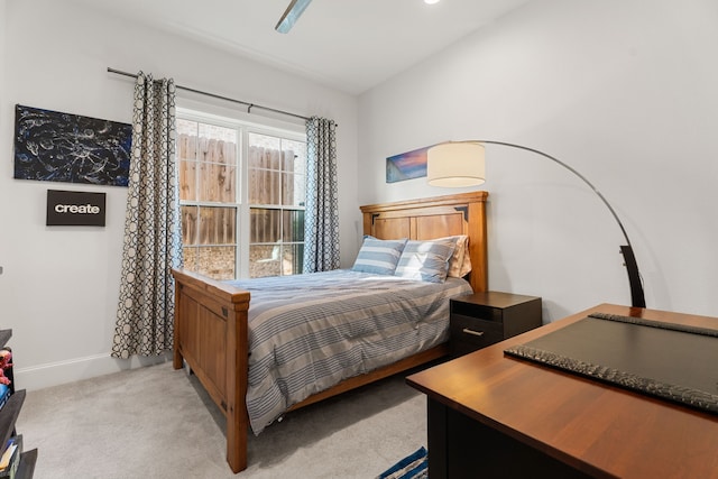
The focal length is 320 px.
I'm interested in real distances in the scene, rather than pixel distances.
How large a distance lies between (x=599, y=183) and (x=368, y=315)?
1769 mm

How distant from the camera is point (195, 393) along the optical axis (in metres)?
2.22

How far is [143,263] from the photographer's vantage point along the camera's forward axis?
2639mm

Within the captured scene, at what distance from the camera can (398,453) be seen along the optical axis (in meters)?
1.59

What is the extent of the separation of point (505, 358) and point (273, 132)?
332 cm

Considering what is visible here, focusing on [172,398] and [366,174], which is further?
[366,174]

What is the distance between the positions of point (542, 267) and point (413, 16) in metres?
2.28

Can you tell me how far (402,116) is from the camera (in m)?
3.60

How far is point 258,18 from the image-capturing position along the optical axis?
2.70 meters

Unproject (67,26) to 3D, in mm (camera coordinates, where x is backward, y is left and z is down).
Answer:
(-2461, 2215, -1622)

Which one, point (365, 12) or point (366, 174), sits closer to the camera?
point (365, 12)

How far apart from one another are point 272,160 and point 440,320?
2473mm

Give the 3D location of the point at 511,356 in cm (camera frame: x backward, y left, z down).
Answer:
(-95, -45, 34)

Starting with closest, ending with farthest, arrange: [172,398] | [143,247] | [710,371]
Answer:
[710,371], [172,398], [143,247]

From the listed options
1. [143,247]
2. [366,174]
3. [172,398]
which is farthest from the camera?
[366,174]

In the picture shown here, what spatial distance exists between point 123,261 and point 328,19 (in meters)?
2.59

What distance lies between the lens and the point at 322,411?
199 centimetres

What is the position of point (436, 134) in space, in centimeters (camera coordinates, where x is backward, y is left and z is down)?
(-322, -78, -105)

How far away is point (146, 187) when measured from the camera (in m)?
2.66

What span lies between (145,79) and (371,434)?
10.3 feet

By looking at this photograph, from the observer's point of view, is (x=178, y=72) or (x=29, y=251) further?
(x=178, y=72)

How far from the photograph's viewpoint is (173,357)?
8.89 feet

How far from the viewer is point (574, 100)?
2.28m
